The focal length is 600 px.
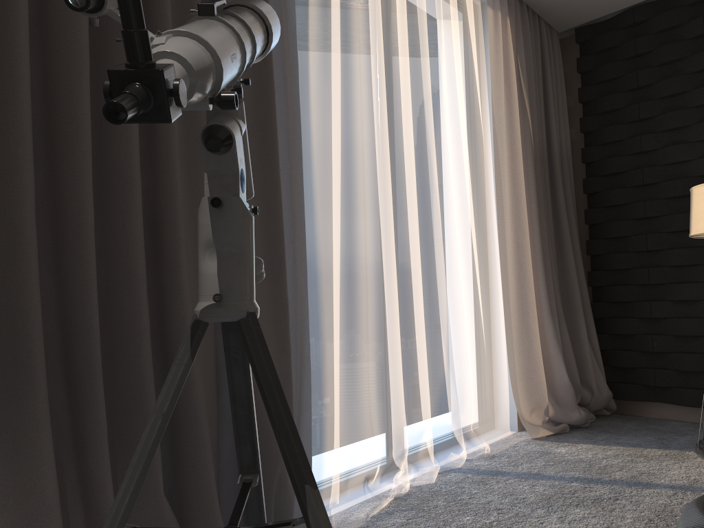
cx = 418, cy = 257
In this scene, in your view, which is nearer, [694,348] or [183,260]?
[183,260]

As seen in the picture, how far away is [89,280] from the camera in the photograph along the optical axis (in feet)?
4.35

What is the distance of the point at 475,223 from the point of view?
3.09 m

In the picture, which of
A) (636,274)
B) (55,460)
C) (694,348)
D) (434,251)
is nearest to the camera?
(55,460)

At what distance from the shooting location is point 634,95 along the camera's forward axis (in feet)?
12.2

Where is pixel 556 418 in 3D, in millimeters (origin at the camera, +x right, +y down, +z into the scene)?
(754, 877, 3308)

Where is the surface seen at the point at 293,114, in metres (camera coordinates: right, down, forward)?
(-0.40, -0.46, 1.96)

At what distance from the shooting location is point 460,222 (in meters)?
2.94

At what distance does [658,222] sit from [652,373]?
89cm

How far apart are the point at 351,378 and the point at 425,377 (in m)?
0.38

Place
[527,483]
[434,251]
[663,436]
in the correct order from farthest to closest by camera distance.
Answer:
[663,436], [434,251], [527,483]

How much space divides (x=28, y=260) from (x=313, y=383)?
1.00 m

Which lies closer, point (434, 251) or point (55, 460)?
point (55, 460)

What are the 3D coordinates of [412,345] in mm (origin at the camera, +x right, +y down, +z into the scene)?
(-24, 359, 2482)

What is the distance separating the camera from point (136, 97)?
1.95 feet

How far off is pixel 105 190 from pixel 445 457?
1859 millimetres

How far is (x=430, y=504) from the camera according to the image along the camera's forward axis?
87.9 inches

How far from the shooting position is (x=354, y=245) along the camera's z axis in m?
2.25

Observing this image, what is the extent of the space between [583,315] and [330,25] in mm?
2244

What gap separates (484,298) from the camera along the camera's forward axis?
10.2 feet

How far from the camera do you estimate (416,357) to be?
2.48m

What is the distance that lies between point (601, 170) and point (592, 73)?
65 cm

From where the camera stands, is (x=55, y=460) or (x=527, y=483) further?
(x=527, y=483)
